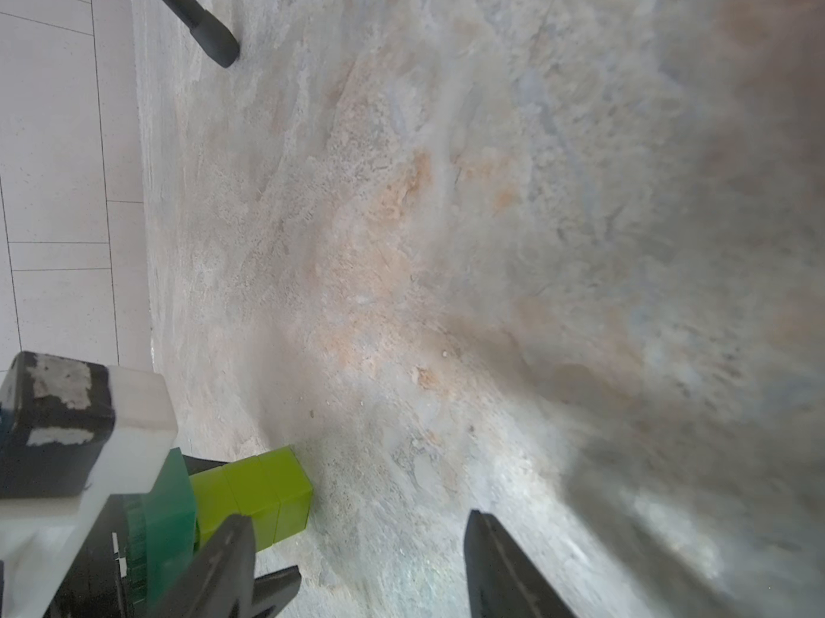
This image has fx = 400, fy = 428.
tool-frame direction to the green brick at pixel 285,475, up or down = down
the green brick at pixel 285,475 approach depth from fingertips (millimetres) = 91
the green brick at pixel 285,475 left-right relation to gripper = left
